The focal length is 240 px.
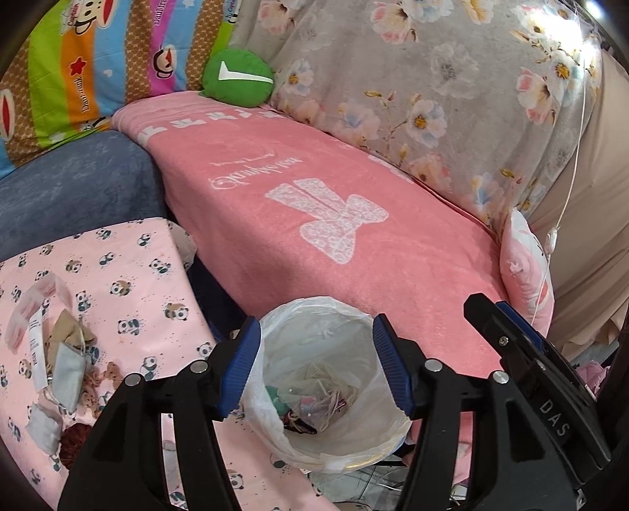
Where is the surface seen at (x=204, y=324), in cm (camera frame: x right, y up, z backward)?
(-15.2, -9.5, -29.8)

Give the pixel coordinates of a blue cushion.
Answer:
(74,184)

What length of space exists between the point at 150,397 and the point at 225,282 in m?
0.491

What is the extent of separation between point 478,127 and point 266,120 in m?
0.802

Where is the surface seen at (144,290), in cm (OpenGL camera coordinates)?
(-25.0, -5.2, -28.8)

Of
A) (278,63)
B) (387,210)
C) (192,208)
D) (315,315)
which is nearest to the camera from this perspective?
(315,315)

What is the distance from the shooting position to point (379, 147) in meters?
0.883

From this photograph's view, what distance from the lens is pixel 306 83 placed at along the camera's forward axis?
856 millimetres

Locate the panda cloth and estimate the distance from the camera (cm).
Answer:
(130, 275), 29.3 cm

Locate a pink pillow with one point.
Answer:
[527,275]

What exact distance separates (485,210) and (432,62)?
0.590 metres

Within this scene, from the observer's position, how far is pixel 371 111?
802 millimetres

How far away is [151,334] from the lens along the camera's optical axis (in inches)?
9.90

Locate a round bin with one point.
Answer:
(274, 397)

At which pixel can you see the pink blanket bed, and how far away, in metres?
(314, 219), 0.468 metres

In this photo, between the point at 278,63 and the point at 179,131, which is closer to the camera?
the point at 179,131

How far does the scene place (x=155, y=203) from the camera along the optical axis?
2.062ft

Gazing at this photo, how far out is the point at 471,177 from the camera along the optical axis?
72.3cm

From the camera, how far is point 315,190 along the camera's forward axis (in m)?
0.555

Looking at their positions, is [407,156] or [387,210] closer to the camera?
[387,210]

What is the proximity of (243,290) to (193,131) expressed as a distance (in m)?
0.500

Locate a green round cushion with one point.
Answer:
(238,79)

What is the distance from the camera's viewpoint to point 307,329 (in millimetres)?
396
